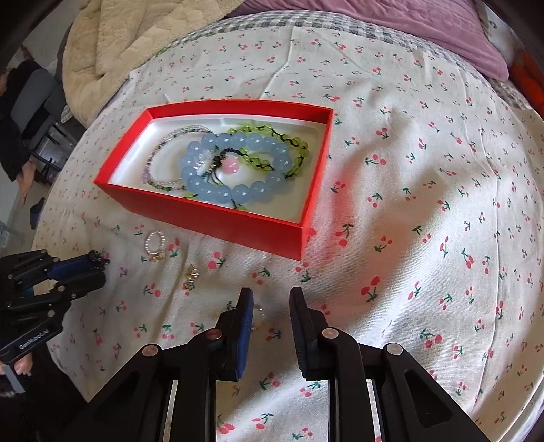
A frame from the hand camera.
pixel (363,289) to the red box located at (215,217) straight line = 96 mm
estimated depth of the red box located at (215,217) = 113 mm
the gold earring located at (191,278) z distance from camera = 147 mm
